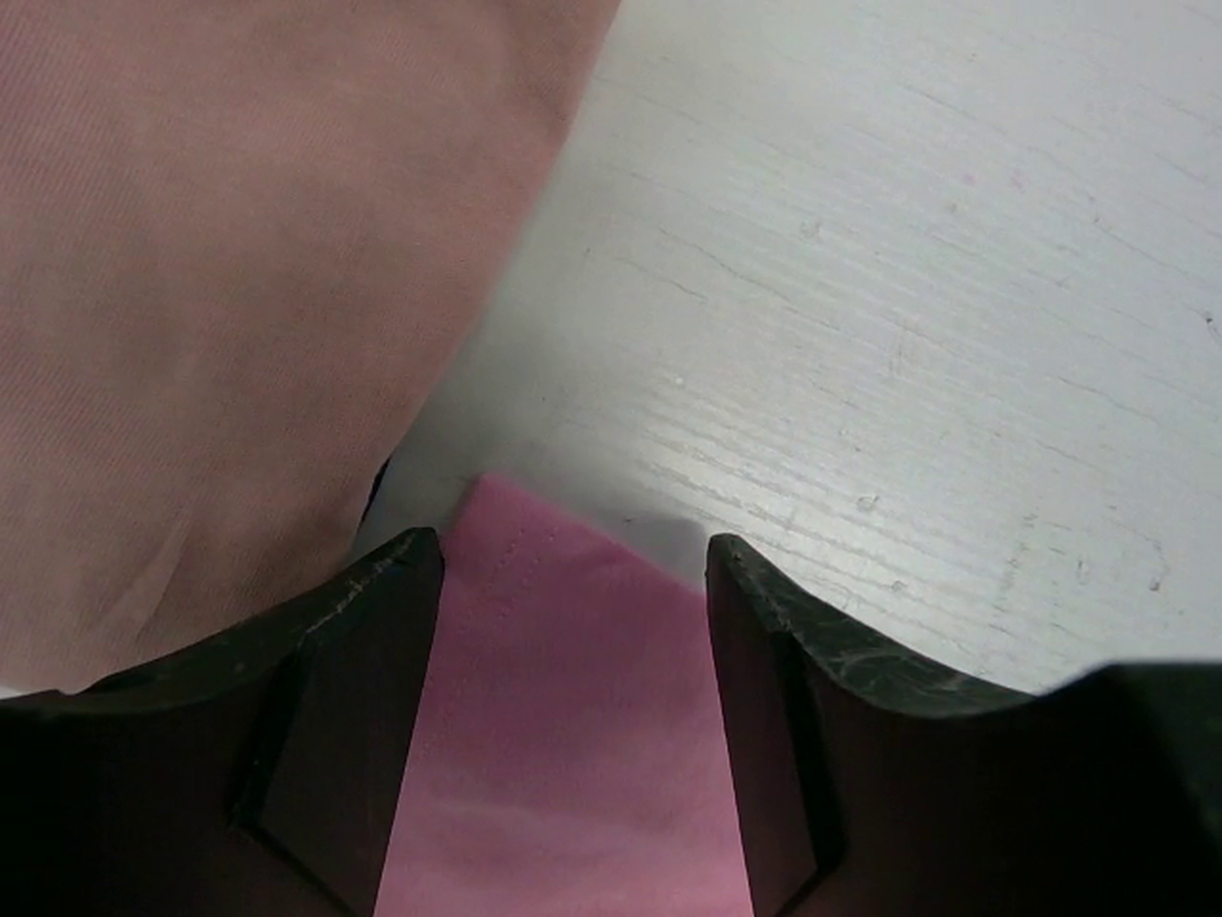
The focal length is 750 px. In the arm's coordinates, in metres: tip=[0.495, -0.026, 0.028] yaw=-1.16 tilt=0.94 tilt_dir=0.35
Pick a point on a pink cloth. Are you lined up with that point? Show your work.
Pink cloth: pixel (569, 793)
Where the gripper would land if it went straight down: (568, 546)
Error right in the image ≈ 0.001 m
Error up in the image ≈ -0.053 m
Image right, in the arm's axes = (cos(yaw), sin(yaw)) = (cos(-1.16), sin(-1.16)) = (0.399, -0.917)
Image up, in the arm's axes = (-sin(yaw), cos(yaw)) = (0.917, 0.399)
Move = error right × image right + error up × image up = 0.001 × (0.399, -0.917) + (-0.053) × (0.917, 0.399) = (-0.048, -0.022) m
Target = tip + move = (0.495, -0.026) + (-0.048, -0.022) = (0.447, -0.048) m
Length of the move = √((-0.048)² + (-0.022)²) = 0.053 m
Lined up (within 0.02 m)? 0.053 ≥ 0.02, so no
